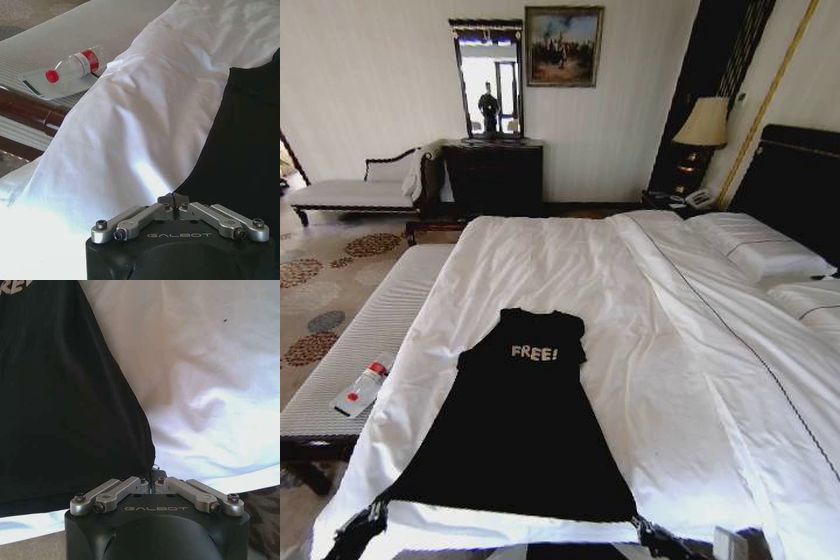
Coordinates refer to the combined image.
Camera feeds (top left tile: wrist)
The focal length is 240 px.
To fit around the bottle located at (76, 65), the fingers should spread 6.2 cm.
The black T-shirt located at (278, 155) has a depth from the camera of 39.4 cm.
